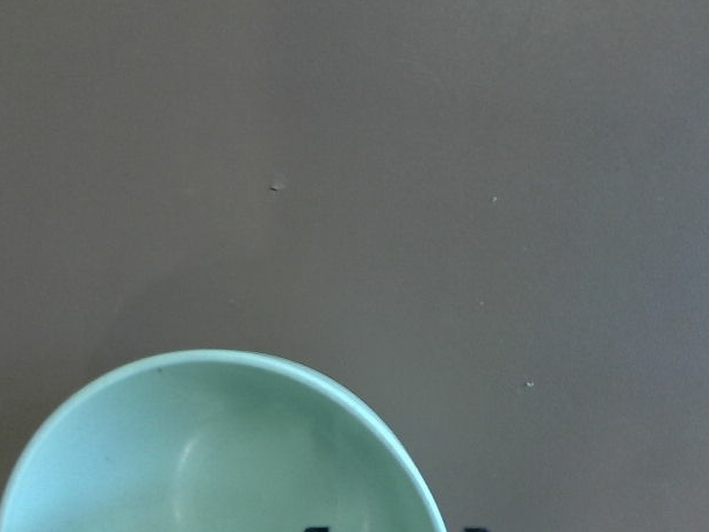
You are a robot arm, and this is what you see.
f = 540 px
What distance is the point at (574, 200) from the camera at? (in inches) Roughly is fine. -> 7 inches.
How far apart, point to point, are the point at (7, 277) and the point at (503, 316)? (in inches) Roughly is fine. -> 8 inches.
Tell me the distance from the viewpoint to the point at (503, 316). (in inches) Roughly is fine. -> 8 inches.
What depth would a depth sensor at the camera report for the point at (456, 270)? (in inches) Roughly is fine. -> 8 inches.
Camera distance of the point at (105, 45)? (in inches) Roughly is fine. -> 8 inches.
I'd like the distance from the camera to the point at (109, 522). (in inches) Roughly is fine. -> 7 inches.
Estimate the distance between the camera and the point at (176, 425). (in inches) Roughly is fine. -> 8 inches.
